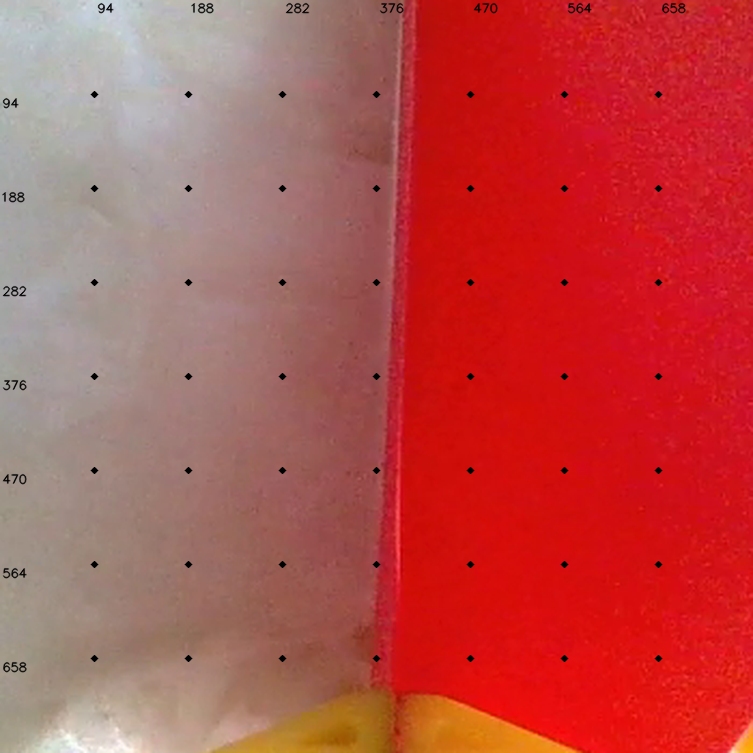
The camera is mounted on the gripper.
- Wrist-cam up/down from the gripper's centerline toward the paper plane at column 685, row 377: up
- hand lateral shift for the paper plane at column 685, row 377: right by 0.036 m
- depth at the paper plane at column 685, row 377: 0.105 m
